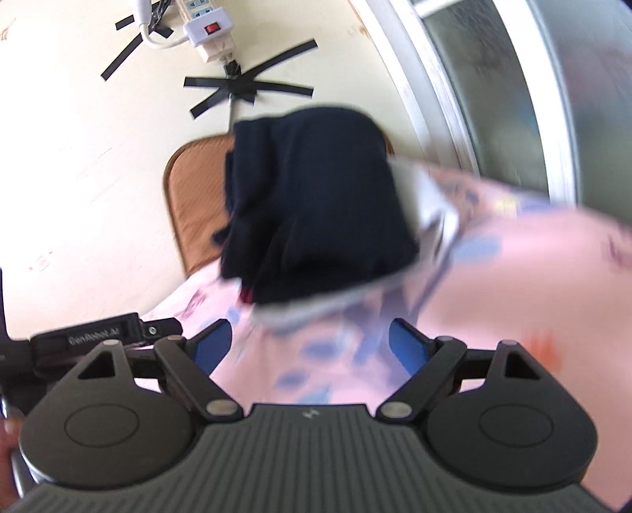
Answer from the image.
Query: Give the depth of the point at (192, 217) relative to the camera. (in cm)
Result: 46.3
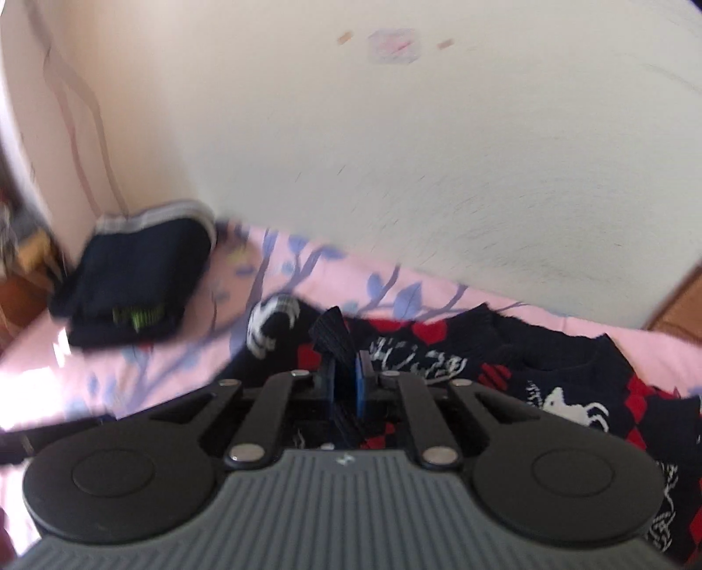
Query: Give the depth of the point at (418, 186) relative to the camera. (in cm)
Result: 30.8
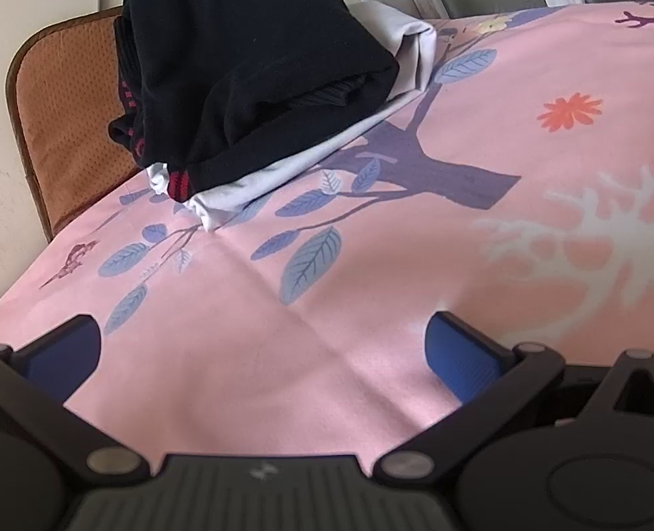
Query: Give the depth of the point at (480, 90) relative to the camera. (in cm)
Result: 28.0
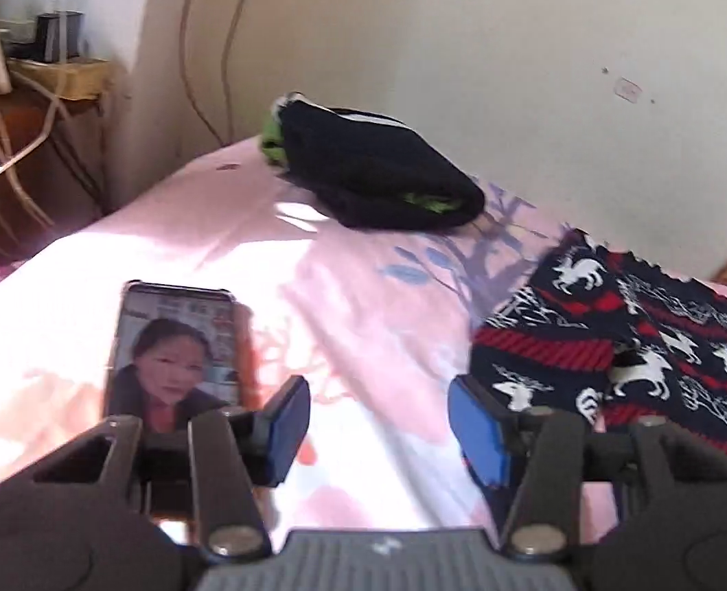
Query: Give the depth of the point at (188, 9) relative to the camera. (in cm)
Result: 57.1
